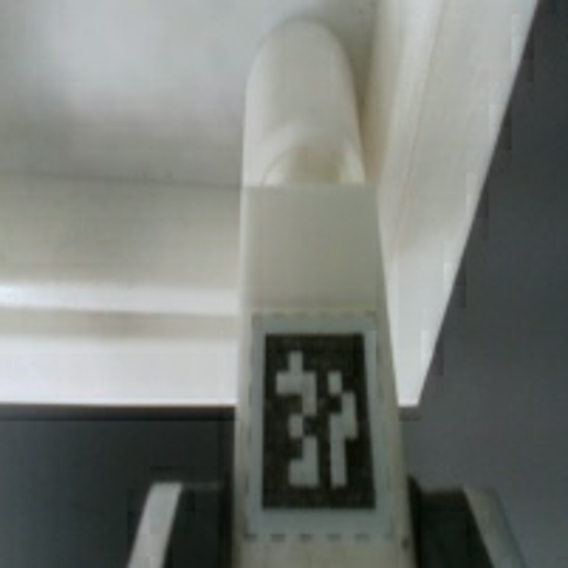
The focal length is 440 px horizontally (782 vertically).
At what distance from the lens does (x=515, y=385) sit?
0.208 m

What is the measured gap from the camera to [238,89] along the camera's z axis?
135 millimetres

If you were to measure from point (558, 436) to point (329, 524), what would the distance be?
20.7cm

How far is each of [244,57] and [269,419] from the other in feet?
0.246

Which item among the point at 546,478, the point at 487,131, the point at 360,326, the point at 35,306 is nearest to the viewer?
the point at 360,326

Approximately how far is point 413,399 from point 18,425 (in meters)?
0.179

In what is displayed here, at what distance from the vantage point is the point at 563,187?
0.157m

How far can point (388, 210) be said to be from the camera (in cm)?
12.1

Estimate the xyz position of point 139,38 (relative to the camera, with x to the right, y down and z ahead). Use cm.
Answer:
(-4.1, -3.9, 12.8)

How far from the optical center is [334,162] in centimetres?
10.6

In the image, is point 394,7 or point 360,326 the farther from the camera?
point 394,7

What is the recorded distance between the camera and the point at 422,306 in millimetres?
137

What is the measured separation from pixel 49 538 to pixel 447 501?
256 mm

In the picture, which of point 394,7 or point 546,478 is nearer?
point 394,7

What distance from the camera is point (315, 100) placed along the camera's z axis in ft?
0.381

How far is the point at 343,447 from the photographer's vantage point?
2.95 inches

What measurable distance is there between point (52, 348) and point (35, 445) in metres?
0.095

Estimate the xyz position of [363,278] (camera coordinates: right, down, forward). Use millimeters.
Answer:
(15, -1, 83)

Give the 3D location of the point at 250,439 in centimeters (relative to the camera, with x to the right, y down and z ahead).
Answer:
(-0.6, 1.5, 7.6)

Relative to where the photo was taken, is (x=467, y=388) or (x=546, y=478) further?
(x=546, y=478)

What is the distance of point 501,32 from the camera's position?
0.324ft

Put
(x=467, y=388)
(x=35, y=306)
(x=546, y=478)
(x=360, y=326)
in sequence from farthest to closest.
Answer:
(x=546, y=478) → (x=467, y=388) → (x=35, y=306) → (x=360, y=326)
